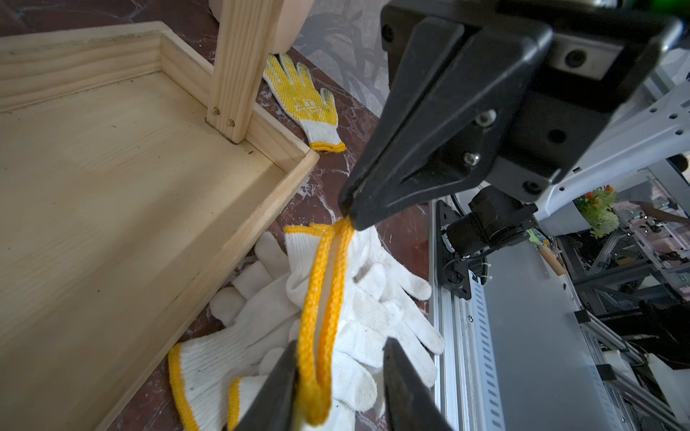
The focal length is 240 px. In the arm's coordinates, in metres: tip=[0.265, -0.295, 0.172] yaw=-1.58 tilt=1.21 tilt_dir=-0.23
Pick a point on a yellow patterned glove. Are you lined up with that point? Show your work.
Yellow patterned glove: pixel (302, 97)
Where the gripper would land, going straight down: (252, 389)
Gap right in the image ≈ -0.009 m, after correcting for the viewing angle (in raw pixels, the point is right of the landing spot)
Gap up in the image ≈ 0.422 m
Image right, in the arm's axes = (cos(yaw), sin(yaw)) = (cos(-1.58), sin(-1.58)) = (-0.009, -1.000)
Image up, in the arm's axes = (-sin(yaw), cos(yaw)) = (1.000, -0.009)
Move = gap right · image right + gap up · image up = -0.009 · (-0.009, -1.000) + 0.422 · (1.000, -0.009) = (0.422, 0.005) m
Goal = tip + move = (0.265, -0.295) + (0.422, 0.005) = (0.687, -0.290) m
Distance to move = √(0.422² + 0.005²) = 0.422 m
Lined up (within 0.02 m)? 0.422 ≥ 0.02, so no
